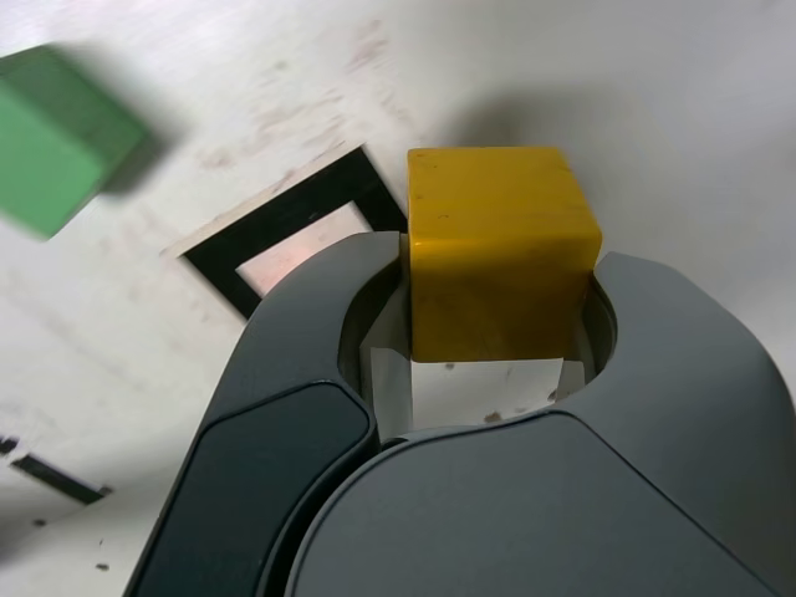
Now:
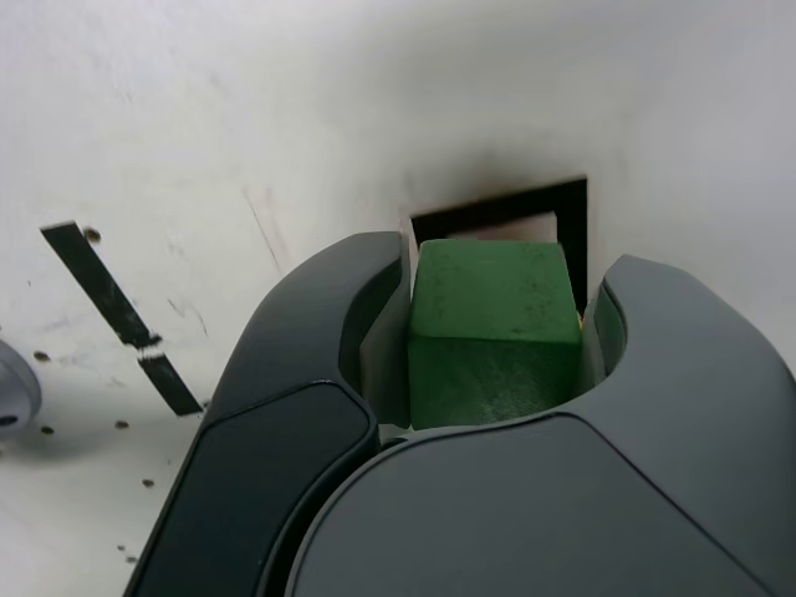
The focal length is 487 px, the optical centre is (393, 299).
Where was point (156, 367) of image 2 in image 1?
[32, 467]
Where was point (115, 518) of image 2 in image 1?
out of view
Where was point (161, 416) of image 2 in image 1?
[68, 508]
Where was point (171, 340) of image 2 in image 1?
[27, 439]
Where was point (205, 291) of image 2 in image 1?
[27, 389]
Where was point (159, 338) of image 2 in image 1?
[15, 441]
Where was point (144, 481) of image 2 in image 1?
[95, 565]
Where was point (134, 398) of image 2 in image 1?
[31, 497]
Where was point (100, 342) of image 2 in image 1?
out of view
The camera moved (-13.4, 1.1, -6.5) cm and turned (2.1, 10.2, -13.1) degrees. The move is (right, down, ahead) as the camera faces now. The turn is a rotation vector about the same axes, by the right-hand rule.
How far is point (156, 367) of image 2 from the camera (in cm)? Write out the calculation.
In image 1: (32, 467)
Lens distortion: small
With the camera's turn undone = (32, 467) rotated by (-2.1, -10.2, 13.1) degrees = (-169, 405)
Shift in x = -169 − 156 = -325 px
Pixels from centre = -169 − 393 = -562 px
Depth = (focal length × move right − pixels from centre × move ahead) / shift = (487 × (-13.4) − (-562) × (-6.5)) / (-325) = (-6525.8 − 3653) / (-325) = -10178.8 / (-325) = 31.3 cm
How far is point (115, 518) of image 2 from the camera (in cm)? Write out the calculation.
In image 1: out of view, so can't triangulate
Depth ≈ 39.7 cm
